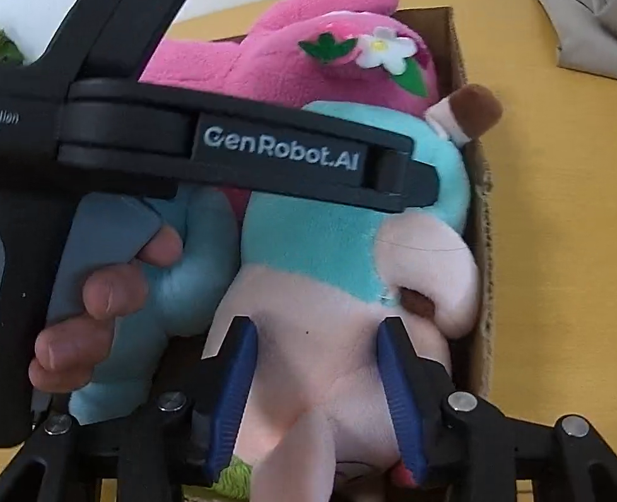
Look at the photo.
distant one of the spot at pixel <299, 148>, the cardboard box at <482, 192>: The cardboard box at <482, 192>
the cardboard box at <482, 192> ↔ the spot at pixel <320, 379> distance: 9.7 centimeters
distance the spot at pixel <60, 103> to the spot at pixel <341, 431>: 11.4 centimeters
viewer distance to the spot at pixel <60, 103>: 6.9 centimeters
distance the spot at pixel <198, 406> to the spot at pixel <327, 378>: 4.5 centimeters
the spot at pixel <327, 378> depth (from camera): 11.3 centimeters
